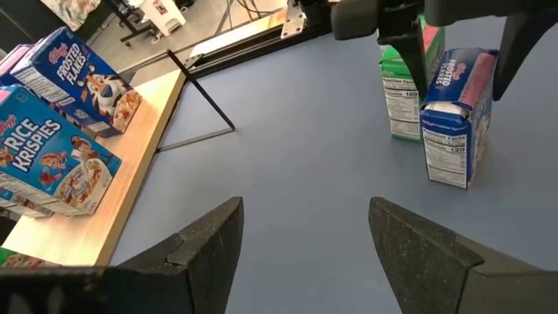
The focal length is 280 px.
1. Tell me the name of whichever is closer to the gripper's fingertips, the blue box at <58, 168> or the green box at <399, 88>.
The green box.
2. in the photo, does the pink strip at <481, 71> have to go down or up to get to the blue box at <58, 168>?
Down.
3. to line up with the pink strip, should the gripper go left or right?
Right.
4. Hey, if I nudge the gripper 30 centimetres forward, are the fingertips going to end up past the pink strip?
Yep.
